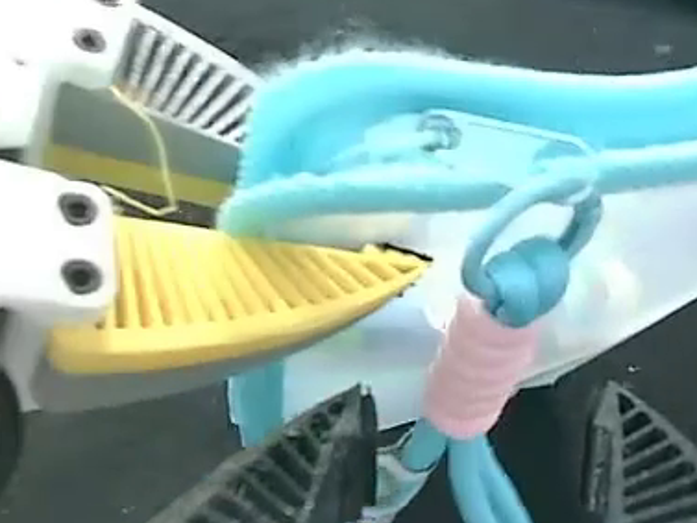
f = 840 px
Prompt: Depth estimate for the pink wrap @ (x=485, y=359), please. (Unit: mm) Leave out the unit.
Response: 150

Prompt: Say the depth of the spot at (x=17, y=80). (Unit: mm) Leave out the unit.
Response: 129

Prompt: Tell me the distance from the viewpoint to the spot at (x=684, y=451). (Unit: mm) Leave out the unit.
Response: 112

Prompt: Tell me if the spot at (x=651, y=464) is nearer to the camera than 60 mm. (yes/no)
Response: No

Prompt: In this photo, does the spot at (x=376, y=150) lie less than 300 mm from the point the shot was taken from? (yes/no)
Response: Yes

